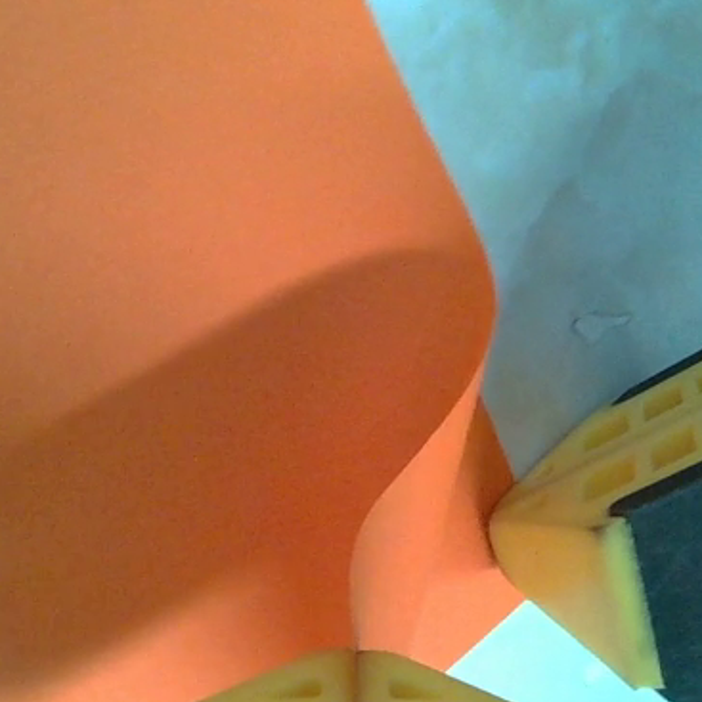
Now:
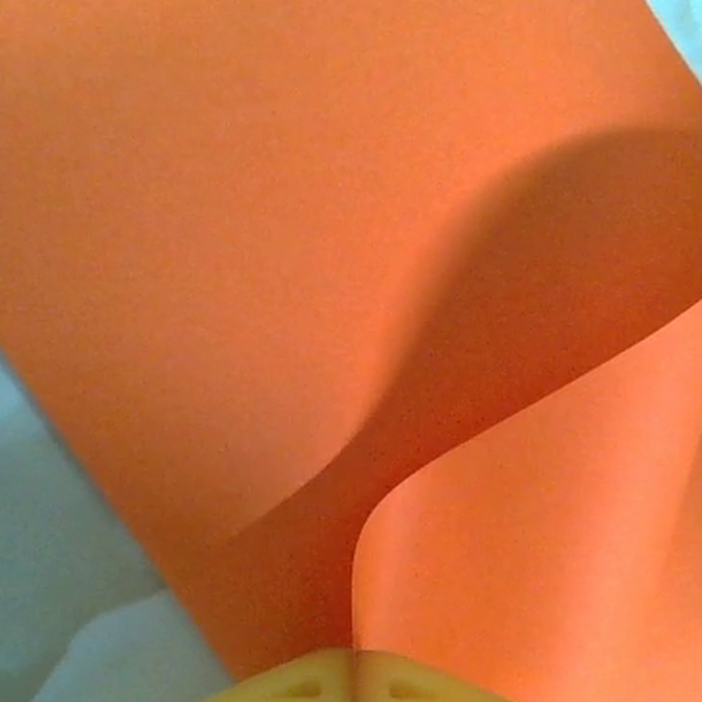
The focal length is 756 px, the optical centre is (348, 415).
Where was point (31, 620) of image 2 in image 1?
out of view
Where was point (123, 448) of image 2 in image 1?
out of view
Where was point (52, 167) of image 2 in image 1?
out of view
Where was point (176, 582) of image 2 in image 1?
out of view
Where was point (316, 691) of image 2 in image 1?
on the gripper
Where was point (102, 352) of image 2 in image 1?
out of view
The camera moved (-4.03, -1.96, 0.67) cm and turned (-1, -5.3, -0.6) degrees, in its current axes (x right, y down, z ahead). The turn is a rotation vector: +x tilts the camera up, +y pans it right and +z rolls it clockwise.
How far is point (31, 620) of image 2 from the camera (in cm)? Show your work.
In image 1: out of view, so can't triangulate
Estimated depth: about 8.5 cm
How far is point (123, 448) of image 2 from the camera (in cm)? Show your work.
In image 1: out of view, so can't triangulate
Estimated depth: about 8.7 cm
